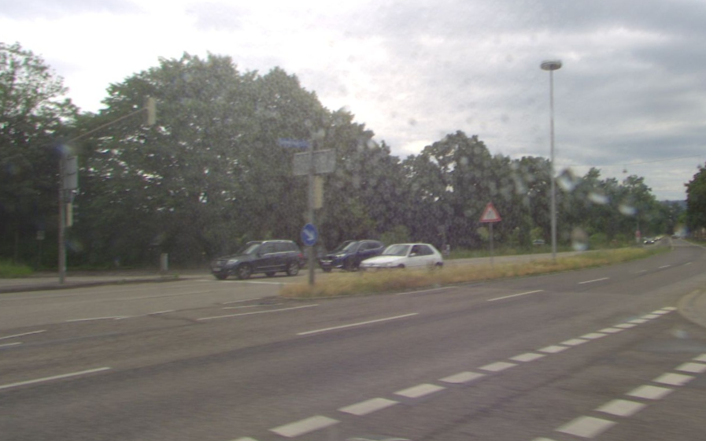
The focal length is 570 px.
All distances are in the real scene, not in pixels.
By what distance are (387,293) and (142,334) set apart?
7175mm

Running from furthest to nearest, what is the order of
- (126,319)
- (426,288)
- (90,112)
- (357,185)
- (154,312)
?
(357,185)
(90,112)
(426,288)
(154,312)
(126,319)

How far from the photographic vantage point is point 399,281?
17.0m

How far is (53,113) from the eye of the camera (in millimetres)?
42503

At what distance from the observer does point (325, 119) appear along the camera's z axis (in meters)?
45.1

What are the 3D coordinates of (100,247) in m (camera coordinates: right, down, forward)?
(-16.47, 1.72, 39.66)

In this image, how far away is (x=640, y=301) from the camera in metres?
11.7

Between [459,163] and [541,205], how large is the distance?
20.6 meters

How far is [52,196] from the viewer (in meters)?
38.5

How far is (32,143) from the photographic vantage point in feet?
127

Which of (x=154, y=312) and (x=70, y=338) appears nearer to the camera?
(x=70, y=338)

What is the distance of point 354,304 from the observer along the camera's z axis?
41.2 feet

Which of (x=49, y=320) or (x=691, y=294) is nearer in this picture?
(x=49, y=320)

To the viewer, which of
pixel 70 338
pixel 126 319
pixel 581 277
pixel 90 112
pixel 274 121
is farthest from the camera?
pixel 274 121

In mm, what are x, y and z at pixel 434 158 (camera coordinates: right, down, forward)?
(9618, -6957, 65507)

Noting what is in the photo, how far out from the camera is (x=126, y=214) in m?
36.3

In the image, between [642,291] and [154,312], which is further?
[642,291]

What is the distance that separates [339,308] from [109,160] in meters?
29.0

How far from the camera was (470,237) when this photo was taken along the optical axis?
228 ft

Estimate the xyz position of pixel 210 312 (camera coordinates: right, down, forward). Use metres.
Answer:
(-2.77, 1.76, 11.57)

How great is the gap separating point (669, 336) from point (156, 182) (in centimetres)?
3346

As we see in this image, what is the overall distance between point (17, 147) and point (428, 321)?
118 ft

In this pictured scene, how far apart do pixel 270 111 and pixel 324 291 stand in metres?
29.5
